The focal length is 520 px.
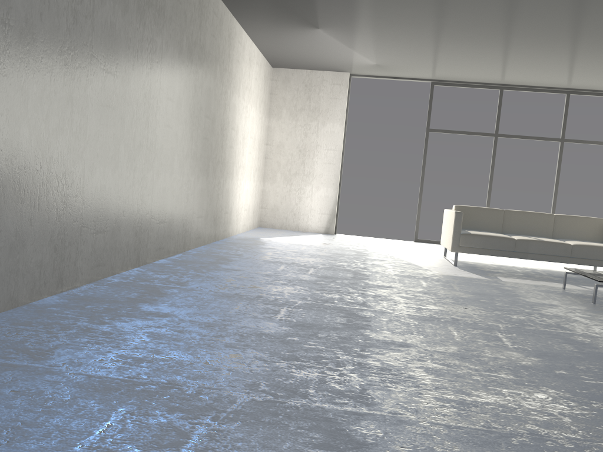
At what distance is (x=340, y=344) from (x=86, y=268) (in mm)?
1679

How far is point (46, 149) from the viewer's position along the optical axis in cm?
265

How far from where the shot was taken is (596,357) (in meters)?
2.59

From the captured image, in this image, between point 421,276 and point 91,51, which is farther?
point 421,276

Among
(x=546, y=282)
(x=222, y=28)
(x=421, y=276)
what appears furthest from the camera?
(x=222, y=28)

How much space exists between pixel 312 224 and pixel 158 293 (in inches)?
205

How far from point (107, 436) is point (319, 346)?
1.14 m

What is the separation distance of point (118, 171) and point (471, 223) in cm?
422

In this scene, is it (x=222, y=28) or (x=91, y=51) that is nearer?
(x=91, y=51)

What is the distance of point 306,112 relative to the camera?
809 cm

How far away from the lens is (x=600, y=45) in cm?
559

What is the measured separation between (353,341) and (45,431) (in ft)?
4.73

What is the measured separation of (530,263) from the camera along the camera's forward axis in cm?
662

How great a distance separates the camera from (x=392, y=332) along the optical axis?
8.92 ft

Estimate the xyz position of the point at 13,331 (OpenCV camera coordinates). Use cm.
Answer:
(-121, 44, 219)

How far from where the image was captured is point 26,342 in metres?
2.07

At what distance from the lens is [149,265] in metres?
4.04

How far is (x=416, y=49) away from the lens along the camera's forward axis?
21.0 ft

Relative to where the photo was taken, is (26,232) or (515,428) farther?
(26,232)

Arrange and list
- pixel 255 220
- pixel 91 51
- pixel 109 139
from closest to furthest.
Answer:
pixel 91 51 < pixel 109 139 < pixel 255 220

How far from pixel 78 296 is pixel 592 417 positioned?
2497mm

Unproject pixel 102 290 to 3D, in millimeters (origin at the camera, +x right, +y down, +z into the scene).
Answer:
(-1167, 379, 3067)

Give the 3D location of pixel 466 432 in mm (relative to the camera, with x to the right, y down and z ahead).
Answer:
(510, 641, 1618)
